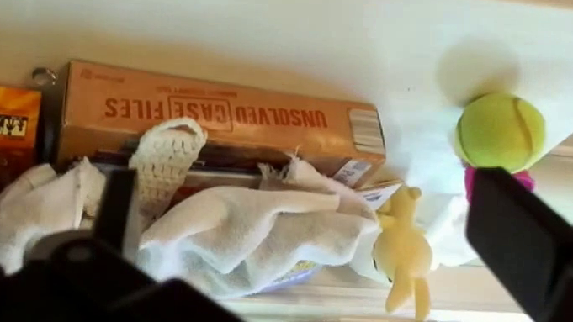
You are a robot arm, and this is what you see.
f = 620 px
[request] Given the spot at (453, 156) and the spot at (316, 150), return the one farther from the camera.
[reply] the spot at (453, 156)
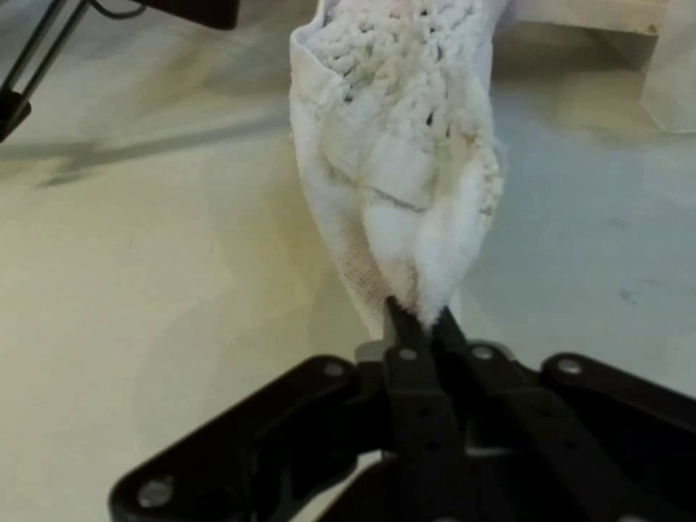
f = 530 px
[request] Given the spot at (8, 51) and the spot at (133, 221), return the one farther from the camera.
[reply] the spot at (8, 51)
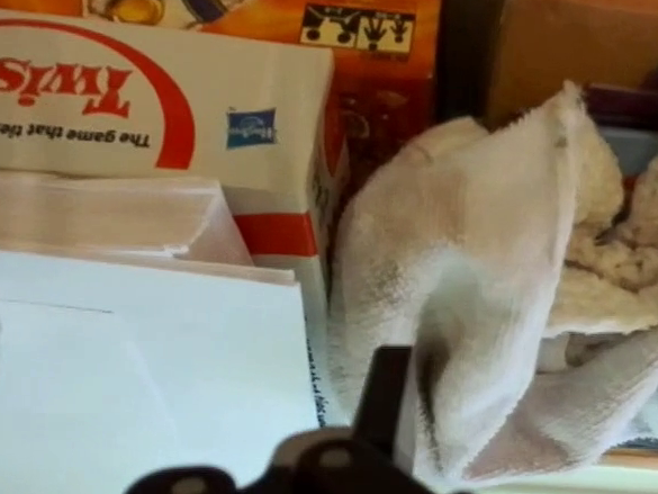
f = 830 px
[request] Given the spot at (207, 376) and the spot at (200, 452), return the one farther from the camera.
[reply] the spot at (200, 452)
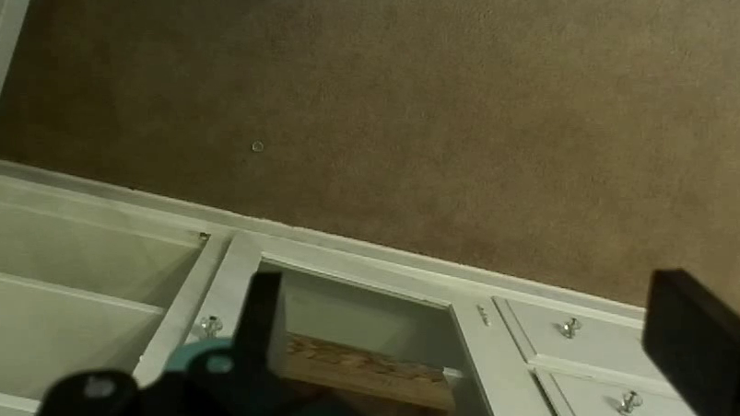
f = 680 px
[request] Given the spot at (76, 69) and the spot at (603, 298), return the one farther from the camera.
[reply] the spot at (603, 298)
